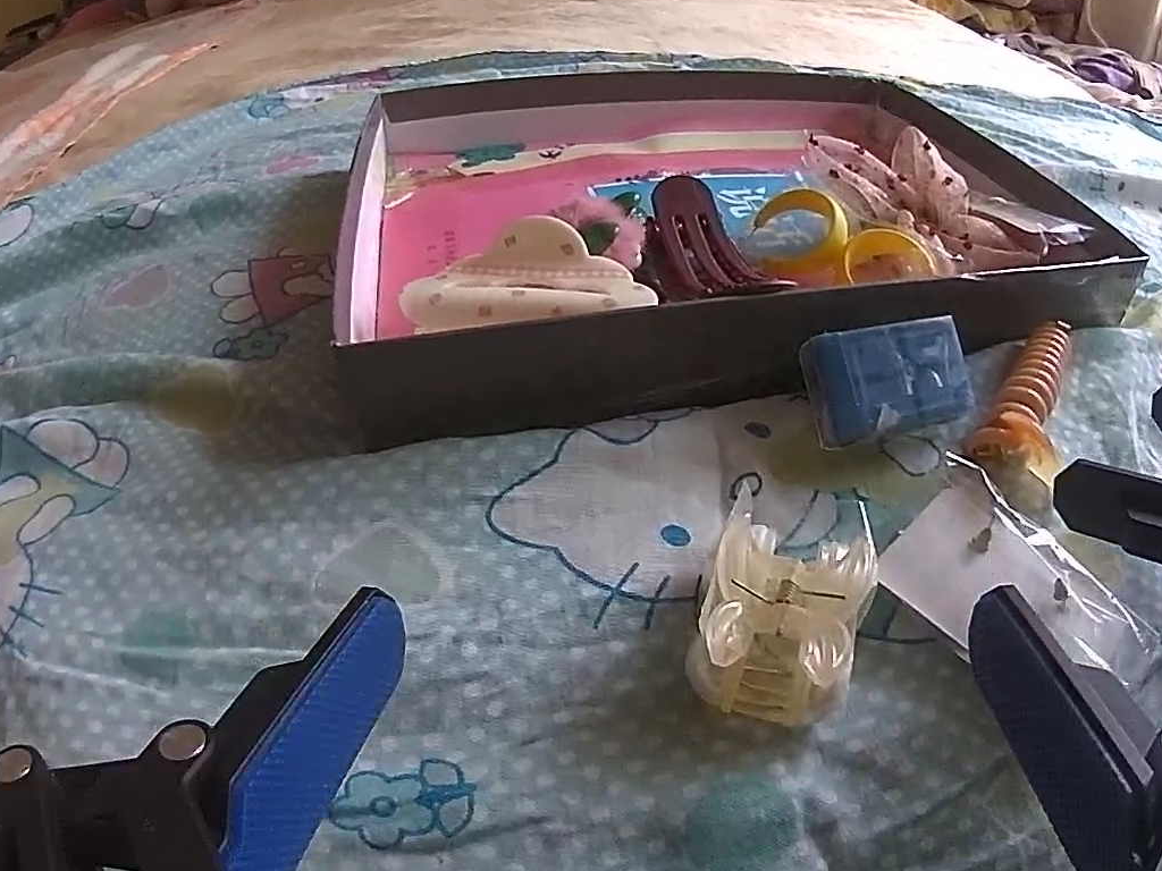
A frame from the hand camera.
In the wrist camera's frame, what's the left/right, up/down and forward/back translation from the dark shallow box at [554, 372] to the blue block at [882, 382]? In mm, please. 86 mm right, 2 mm down and 3 mm forward
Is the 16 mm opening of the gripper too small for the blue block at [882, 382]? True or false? true
